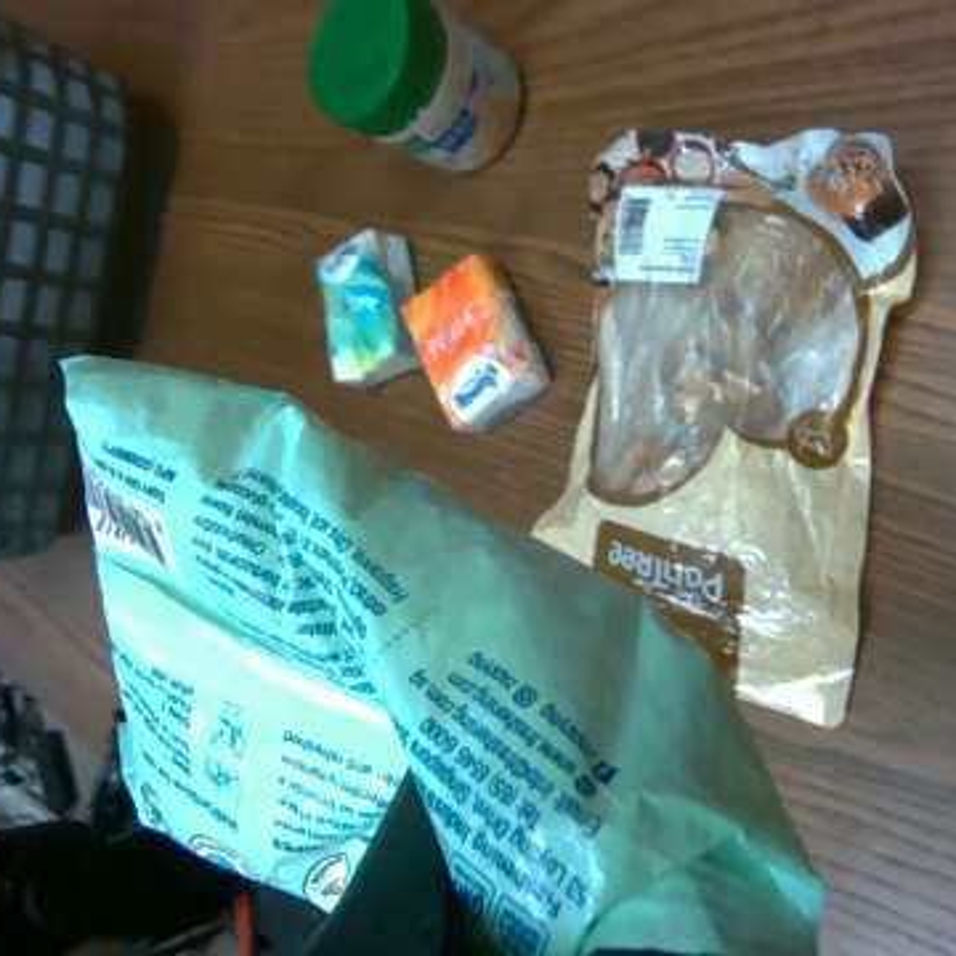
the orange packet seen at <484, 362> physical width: 2 in
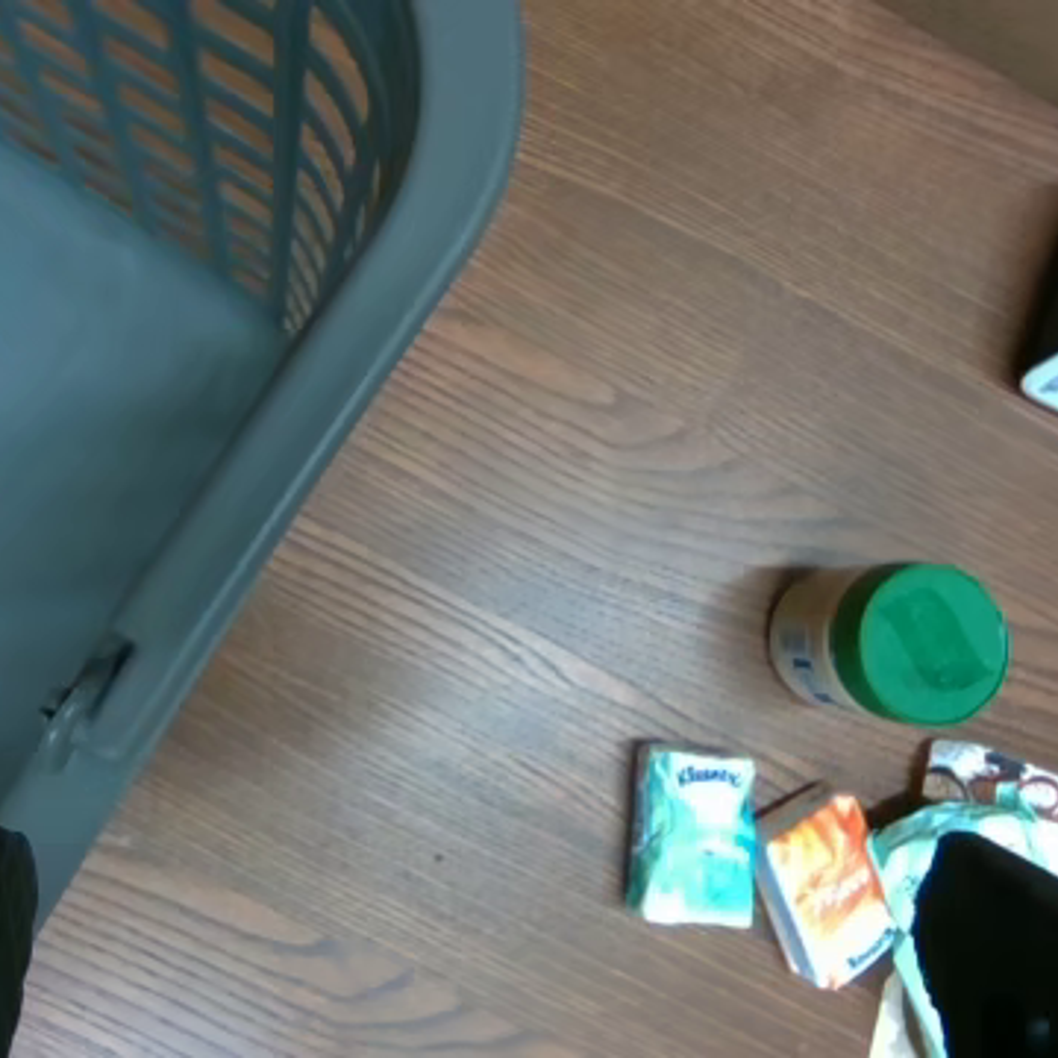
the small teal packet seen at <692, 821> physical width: 2 in
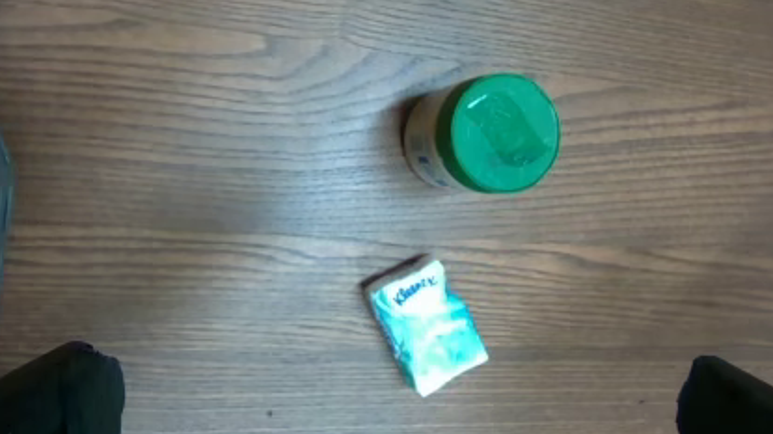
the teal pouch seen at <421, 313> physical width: 2 in
